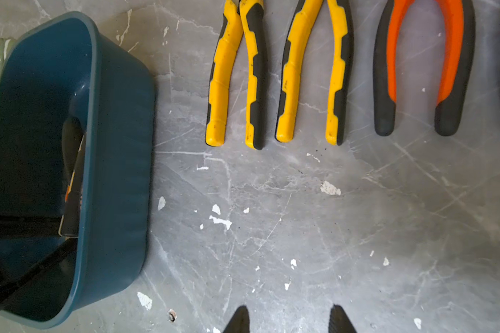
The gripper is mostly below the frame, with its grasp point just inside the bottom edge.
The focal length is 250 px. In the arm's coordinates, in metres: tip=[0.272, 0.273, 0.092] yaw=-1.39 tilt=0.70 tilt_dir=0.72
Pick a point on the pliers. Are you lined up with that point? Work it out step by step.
Pliers: pixel (384, 52)
Going straight down, the gripper lands at: (332, 272)
Offset right in the image ≈ 0.039 m
Offset up in the image ≈ 0.133 m
Image right, in the arm's axes = (cos(yaw), sin(yaw)) = (cos(-1.39), sin(-1.39)) = (0.180, -0.984)
Image up, in the arm's axes = (-sin(yaw), cos(yaw)) = (0.984, 0.180)
Move = offset right × image right + offset up × image up = 0.039 × (0.180, -0.984) + 0.133 × (0.984, 0.180) = (0.138, -0.014) m
Target = tip + move = (0.272, 0.273) + (0.138, -0.014) = (0.410, 0.259) m
Distance to move = √(0.138² + (-0.014)²) = 0.139 m
Lined up (within 0.02 m)? 0.139 ≥ 0.02, so no
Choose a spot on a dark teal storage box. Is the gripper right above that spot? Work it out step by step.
Dark teal storage box: pixel (67, 73)
Going straight down, the gripper lands at: (332, 272)
Offset right in the image ≈ -0.293 m
Offset up in the image ≈ 0.183 m
Image right, in the arm's axes = (cos(yaw), sin(yaw)) = (cos(-1.39), sin(-1.39)) = (0.180, -0.984)
Image up, in the arm's axes = (-sin(yaw), cos(yaw)) = (0.984, 0.180)
Move = offset right × image right + offset up × image up = -0.293 × (0.180, -0.984) + 0.183 × (0.984, 0.180) = (0.127, 0.321) m
Target = tip + move = (0.272, 0.273) + (0.127, 0.321) = (0.399, 0.594) m
Distance to move = √(0.127² + 0.321²) = 0.345 m
Lined up (within 0.02 m)? 0.345 ≥ 0.02, so no
